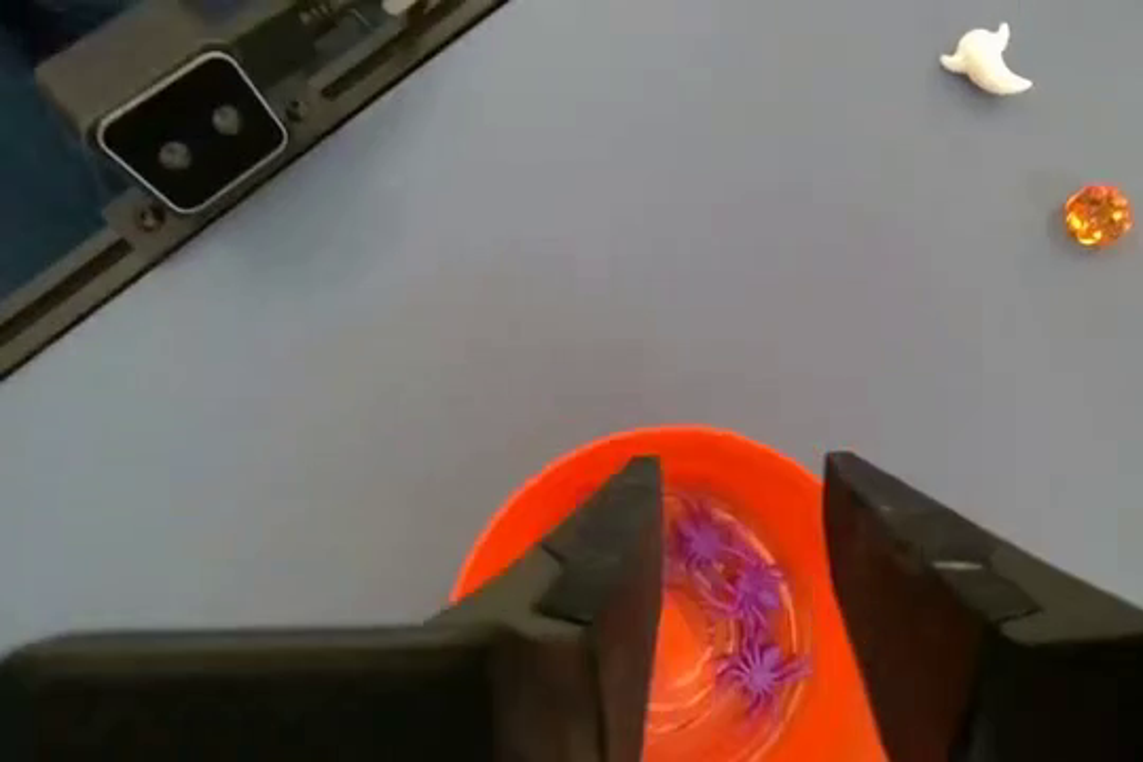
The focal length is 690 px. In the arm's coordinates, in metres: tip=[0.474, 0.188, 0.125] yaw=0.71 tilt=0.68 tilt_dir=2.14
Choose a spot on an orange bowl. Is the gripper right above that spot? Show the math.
Orange bowl: pixel (722, 466)
Going straight down, the gripper lands at: (664, 553)
Gap right in the image ~ 0.014 m
Gap up in the image ~ 0.022 m
Image right, in the arm's axes = (cos(yaw), sin(yaw)) = (cos(0.71), sin(0.71)) = (0.758, 0.652)
Image up, in the arm's axes = (-sin(yaw), cos(yaw)) = (-0.652, 0.758)
Move = gap right * image right + gap up * image up = 0.014 * (0.758, 0.652) + 0.022 * (-0.652, 0.758) = (-0.004, 0.026) m
Goal = tip + move = (0.474, 0.188) + (-0.004, 0.026) = (0.470, 0.214) m
Length of the move = sqrt((-0.004)**2 + 0.026**2) = 0.026 m
Lined up (within 0.02 m)? 0.026 >= 0.02, so no
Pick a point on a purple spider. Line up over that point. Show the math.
Purple spider: pixel (754, 667)
Going straight down, the gripper lands at: (664, 553)
Gap right in the image ~ 0.027 m
Gap up in the image ~ -0.034 m
Image right, in the arm's axes = (cos(yaw), sin(yaw)) = (cos(0.71), sin(0.71)) = (0.758, 0.652)
Image up, in the arm's axes = (-sin(yaw), cos(yaw)) = (-0.652, 0.758)
Move = gap right * image right + gap up * image up = 0.027 * (0.758, 0.652) + (-0.034) * (-0.652, 0.758) = (0.043, -0.008) m
Goal = tip + move = (0.474, 0.188) + (0.043, -0.008) = (0.517, 0.180) m
Length of the move = sqrt(0.043**2 + (-0.008)**2) = 0.044 m
Lined up before moving (within 0.02 m)? 0.044 >= 0.02, so no
